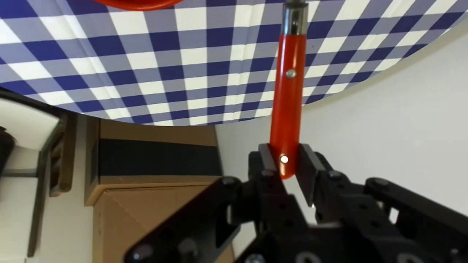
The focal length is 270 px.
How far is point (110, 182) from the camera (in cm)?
98.9
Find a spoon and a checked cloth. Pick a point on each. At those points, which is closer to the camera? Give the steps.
Spoon: at (286, 90), depth ≈ 15.3 cm
Checked cloth: at (146, 60), depth ≈ 46.0 cm
Depths: 15.3 < 46.0
Answer: spoon
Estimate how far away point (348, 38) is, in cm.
51.4
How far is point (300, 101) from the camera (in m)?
0.158
